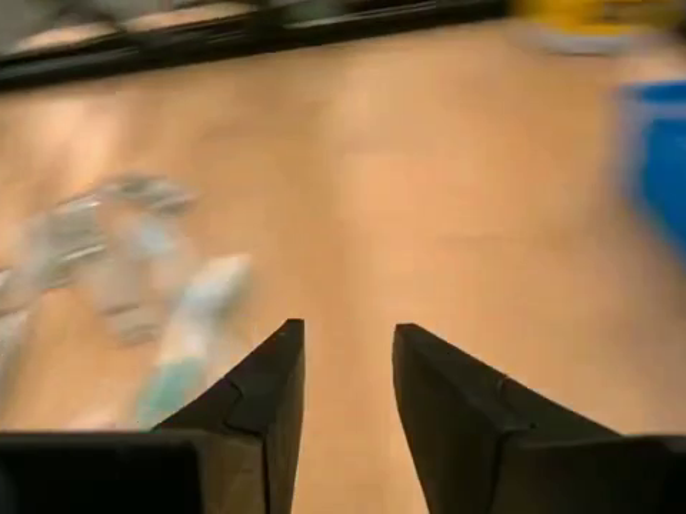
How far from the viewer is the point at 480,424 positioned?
2.54 inches

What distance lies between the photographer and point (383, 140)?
0.369m

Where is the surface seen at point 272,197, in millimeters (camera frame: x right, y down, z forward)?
(-52, -43, 332)

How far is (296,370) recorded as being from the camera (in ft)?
0.267

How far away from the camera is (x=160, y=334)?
256 millimetres

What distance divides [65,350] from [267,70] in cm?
34.6

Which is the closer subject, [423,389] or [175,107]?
[423,389]

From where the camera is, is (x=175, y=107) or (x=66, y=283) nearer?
(x=66, y=283)

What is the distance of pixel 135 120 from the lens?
0.433 meters

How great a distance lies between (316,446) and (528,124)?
0.287m

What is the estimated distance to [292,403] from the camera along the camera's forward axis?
0.077 m

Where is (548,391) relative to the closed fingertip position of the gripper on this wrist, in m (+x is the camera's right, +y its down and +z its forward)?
(0.092, 0.043, 0.110)

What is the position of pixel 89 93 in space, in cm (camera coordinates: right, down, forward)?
(-28.3, -18.3, 49.1)

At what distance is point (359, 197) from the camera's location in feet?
1.063

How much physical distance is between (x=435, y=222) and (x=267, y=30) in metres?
0.331

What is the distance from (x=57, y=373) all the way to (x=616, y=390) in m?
0.281

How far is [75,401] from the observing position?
0.752ft

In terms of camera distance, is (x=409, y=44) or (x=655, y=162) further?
(x=409, y=44)

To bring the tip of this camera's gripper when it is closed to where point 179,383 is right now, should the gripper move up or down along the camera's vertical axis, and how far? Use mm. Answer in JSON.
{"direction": "down", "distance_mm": 45}

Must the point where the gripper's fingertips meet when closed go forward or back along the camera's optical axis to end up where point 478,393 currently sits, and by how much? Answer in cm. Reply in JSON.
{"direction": "back", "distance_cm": 3.9}

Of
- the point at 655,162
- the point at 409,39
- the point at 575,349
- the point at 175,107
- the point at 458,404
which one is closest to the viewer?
the point at 458,404

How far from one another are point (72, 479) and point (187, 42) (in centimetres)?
54.5

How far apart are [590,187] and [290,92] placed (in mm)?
270

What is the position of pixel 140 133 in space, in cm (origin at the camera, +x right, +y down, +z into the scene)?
(-18.8, -11.5, 41.4)

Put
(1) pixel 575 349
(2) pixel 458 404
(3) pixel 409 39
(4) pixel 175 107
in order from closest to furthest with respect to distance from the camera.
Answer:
(2) pixel 458 404 < (1) pixel 575 349 < (4) pixel 175 107 < (3) pixel 409 39

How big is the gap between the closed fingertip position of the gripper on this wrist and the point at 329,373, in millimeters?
130

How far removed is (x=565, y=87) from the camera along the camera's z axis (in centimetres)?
39.7
